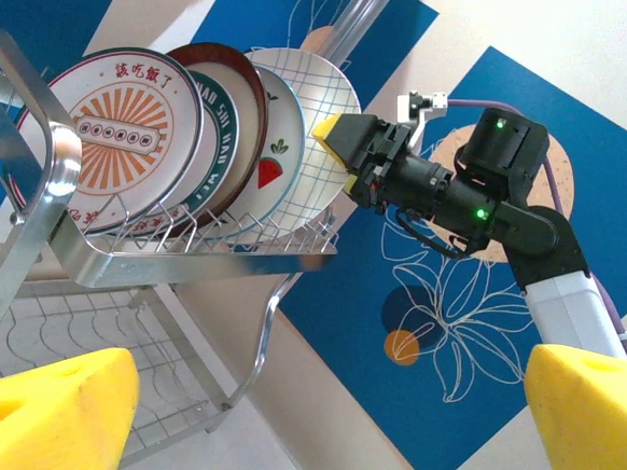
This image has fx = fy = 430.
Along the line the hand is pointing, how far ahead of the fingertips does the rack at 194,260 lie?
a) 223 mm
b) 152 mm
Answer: a
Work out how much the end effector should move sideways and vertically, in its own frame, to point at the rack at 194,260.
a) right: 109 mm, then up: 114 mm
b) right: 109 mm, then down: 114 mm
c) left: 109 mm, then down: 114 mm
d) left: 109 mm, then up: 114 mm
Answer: c
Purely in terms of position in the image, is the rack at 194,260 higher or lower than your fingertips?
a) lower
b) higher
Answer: b
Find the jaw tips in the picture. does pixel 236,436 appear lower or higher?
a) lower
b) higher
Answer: a
